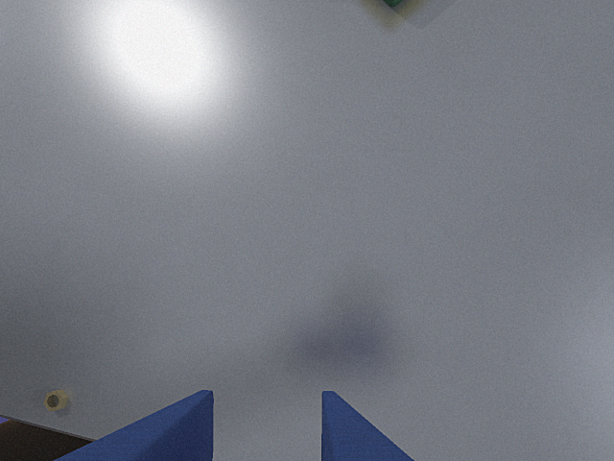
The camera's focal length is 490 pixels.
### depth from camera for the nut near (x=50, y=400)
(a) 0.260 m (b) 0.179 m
(a) 0.260 m

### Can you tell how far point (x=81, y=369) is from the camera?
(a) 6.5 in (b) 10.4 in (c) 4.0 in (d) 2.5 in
(b) 10.4 in

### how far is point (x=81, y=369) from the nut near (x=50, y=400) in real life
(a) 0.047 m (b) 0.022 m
(b) 0.022 m

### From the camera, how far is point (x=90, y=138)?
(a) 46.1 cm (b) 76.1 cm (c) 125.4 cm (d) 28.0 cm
(d) 28.0 cm

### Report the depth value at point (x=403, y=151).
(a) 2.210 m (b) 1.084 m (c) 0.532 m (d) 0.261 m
(d) 0.261 m

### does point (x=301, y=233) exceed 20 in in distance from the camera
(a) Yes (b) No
(b) No

